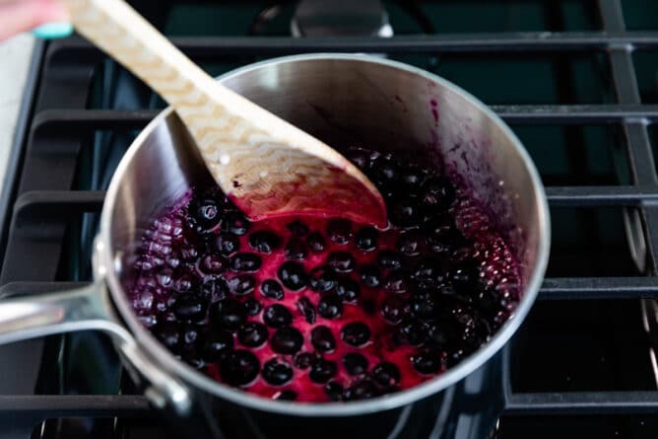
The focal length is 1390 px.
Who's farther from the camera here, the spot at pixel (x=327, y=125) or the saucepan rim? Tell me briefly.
The spot at pixel (x=327, y=125).
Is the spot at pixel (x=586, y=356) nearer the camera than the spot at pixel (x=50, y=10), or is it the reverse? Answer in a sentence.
The spot at pixel (x=50, y=10) is nearer the lens.
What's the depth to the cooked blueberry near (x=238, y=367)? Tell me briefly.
Estimated at 0.563 m.
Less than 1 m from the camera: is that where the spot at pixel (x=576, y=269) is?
yes
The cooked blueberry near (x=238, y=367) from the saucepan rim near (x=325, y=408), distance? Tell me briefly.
Around 0.075 m.
